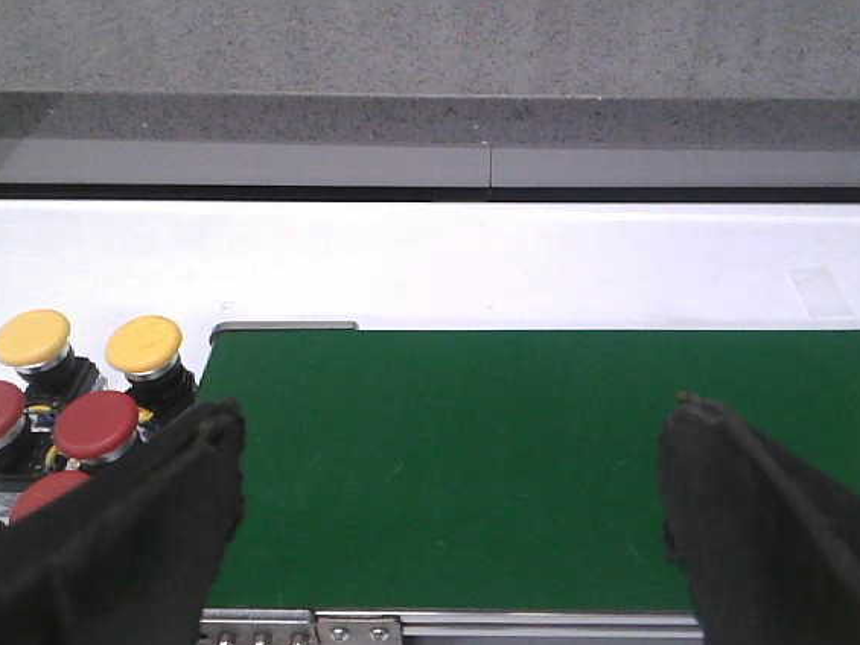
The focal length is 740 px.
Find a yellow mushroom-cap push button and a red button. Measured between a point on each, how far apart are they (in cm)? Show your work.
Yellow mushroom-cap push button: at (142, 349), depth: about 38.8 cm
Red button: at (98, 422), depth: about 35.4 cm
Difference across the image: about 3.2 cm
Depth difference = 38.8 - 35.4 = 3.4 cm
Total distance = sqrt(difference across the image^2 + depth difference^2) = sqrt(3.2^2 + 3.4^2) = 4.7 cm
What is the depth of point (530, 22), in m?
0.608
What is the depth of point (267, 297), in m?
0.518
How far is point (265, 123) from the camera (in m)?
0.554
